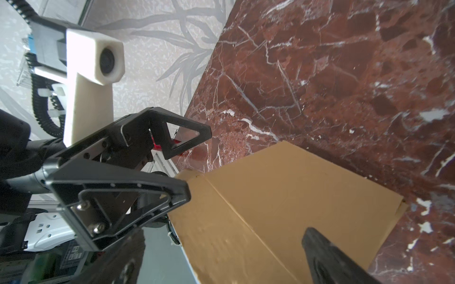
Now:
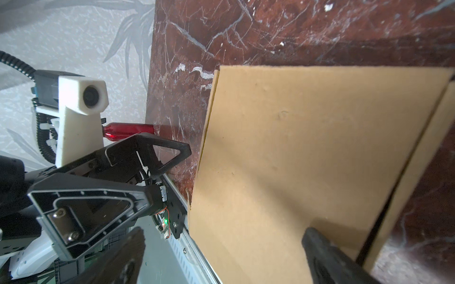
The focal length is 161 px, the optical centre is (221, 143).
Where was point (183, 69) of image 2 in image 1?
[231, 114]
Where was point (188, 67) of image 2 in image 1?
[237, 115]
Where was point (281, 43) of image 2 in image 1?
[319, 136]
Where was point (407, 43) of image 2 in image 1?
[388, 169]
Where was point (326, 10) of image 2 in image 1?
[350, 132]
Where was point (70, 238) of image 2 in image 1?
moved
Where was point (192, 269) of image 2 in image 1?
hidden
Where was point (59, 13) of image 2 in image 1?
[139, 40]
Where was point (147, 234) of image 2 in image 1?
[150, 238]
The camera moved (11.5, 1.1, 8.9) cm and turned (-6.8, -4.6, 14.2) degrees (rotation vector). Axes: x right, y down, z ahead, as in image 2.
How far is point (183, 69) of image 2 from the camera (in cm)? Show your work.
Match in image 1: (231, 114)
Lens distortion: small, but non-square pixels can throw off triangulation
Depth by eye ≈ 32.7 cm
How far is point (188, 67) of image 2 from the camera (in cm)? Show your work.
Match in image 1: (237, 115)
Lens distortion: small, but non-square pixels can throw off triangulation
Depth by eye ≈ 31.0 cm
